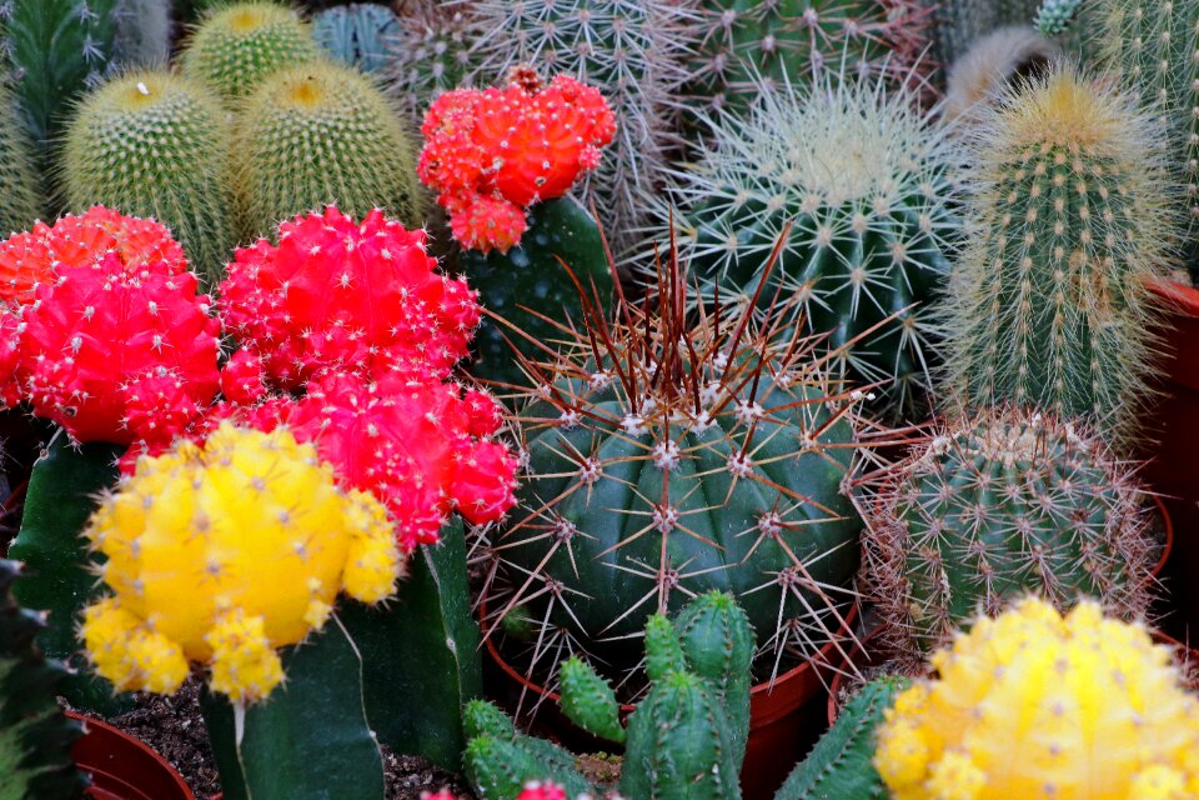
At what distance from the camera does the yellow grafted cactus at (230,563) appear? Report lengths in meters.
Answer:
0.281
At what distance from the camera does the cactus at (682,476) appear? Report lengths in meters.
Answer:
0.370
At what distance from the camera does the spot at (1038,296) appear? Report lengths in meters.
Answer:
0.420
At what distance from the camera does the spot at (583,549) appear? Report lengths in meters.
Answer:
0.375
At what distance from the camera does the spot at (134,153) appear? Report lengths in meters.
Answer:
0.459
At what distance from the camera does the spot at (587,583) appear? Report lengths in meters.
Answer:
0.376
